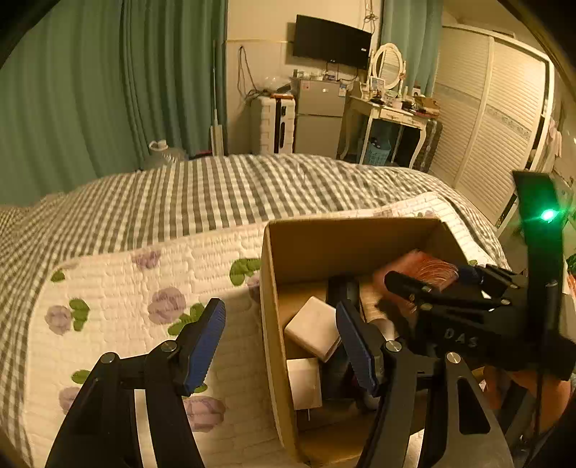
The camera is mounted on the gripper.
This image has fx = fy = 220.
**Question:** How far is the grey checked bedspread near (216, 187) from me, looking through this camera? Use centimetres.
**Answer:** 33.5

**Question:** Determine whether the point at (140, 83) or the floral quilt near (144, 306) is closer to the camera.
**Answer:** floral quilt near (144, 306)

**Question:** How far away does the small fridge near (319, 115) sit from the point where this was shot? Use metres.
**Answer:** 1.524

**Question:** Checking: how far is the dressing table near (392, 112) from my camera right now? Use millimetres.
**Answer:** 1464

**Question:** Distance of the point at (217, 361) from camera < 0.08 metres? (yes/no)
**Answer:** No.

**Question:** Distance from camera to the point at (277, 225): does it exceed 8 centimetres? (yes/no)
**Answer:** Yes.

